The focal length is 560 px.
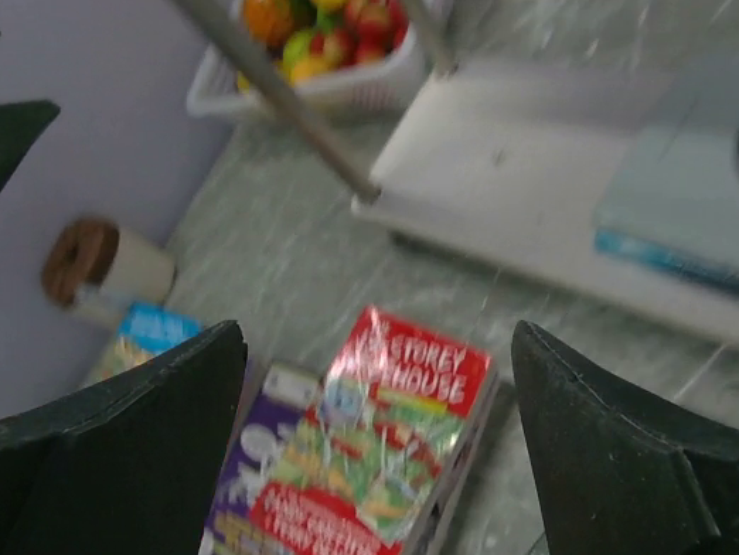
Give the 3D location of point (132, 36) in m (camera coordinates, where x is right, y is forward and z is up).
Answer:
(-0.315, 0.743, 0.321)

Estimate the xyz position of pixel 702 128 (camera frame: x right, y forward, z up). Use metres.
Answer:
(0.212, 0.339, 0.095)

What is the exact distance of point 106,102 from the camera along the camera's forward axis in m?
0.738

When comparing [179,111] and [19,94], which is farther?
[179,111]

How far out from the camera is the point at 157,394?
99 millimetres

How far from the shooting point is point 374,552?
15.49 inches

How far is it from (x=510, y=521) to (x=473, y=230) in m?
0.225

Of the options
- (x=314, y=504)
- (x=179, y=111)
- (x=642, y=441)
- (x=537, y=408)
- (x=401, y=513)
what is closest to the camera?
(x=642, y=441)

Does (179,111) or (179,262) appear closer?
(179,262)

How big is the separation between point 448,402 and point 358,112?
0.408 meters

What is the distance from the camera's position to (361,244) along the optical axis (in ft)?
1.969

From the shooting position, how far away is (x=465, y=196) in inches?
18.65

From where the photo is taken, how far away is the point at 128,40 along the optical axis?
74.0 cm

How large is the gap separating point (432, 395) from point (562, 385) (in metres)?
0.330

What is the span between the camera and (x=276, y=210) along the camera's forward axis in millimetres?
699

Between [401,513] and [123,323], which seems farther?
[123,323]

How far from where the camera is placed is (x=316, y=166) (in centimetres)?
69.6

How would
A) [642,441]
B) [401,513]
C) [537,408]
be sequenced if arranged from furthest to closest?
[401,513]
[537,408]
[642,441]

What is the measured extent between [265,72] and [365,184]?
5.76 inches

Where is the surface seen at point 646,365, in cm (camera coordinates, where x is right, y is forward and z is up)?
(20.5, 40.3, -6.6)

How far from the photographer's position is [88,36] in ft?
2.309

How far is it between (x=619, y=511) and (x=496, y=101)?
475 mm

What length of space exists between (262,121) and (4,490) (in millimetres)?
742
